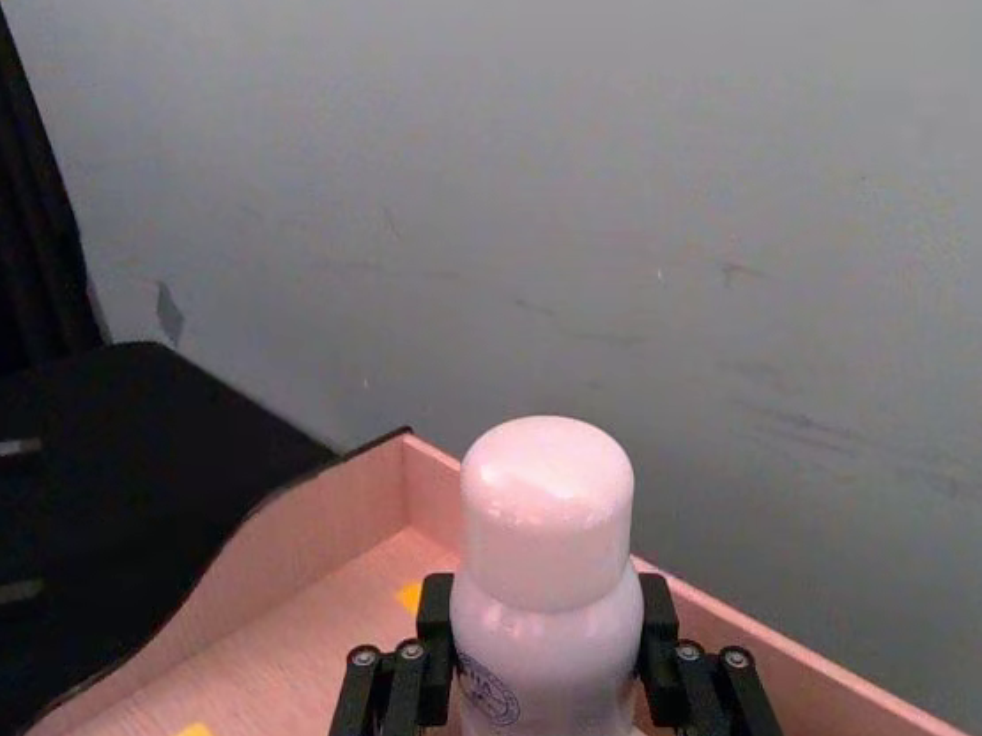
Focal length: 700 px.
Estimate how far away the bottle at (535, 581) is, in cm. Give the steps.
Actual size: about 3.7 cm
Edges: (454, 584), (636, 578)
Size in the image = sqrt((636 - 454)^2 + (584 - 578)^2) = 182 px
Depth = focal length * actual size / size in the image = 700 * 3.7 / 182 = 14.2 cm
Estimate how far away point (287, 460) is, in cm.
56.6
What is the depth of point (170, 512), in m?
0.505
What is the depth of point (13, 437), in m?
0.598
